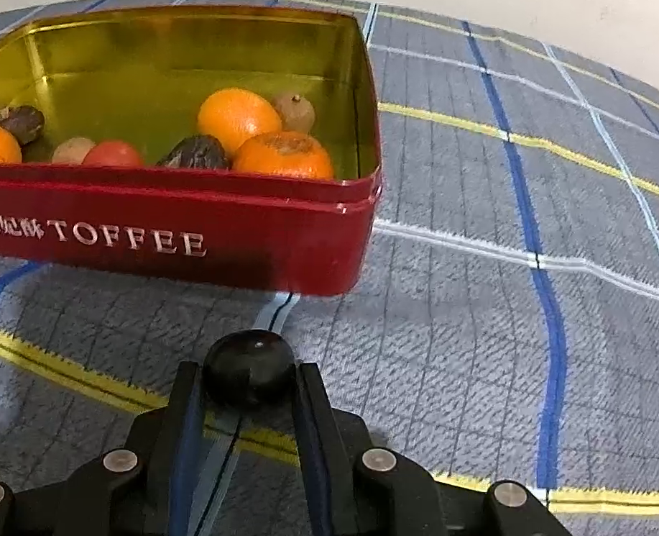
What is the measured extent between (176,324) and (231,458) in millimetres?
51

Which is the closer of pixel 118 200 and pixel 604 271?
pixel 118 200

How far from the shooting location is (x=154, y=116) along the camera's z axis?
232 mm

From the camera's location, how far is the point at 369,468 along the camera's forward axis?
0.255 ft

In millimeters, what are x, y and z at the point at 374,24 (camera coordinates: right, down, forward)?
(51, -230, 377)

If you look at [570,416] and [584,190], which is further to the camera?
[584,190]

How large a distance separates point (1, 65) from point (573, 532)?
1.253 feet

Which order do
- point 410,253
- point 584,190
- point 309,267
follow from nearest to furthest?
point 309,267 → point 410,253 → point 584,190

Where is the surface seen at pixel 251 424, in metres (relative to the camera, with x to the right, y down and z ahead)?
(-0.022, 0.047, 0.125)

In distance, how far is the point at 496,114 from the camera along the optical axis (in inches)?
11.07

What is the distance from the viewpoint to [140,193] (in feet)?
0.413

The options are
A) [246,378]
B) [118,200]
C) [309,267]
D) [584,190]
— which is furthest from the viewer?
[584,190]

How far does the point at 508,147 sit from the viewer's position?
25.3 cm

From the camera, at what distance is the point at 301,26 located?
0.246 m

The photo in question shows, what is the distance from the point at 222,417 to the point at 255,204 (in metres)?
0.065

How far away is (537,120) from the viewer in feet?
0.940

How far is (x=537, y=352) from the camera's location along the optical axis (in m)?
0.156

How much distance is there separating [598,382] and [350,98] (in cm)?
20.6

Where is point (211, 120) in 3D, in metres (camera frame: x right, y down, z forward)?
(-0.051, -0.066, 0.185)

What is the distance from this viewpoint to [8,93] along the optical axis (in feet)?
0.744

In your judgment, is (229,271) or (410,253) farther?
(410,253)

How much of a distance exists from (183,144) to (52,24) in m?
0.186

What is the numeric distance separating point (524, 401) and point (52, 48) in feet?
1.138
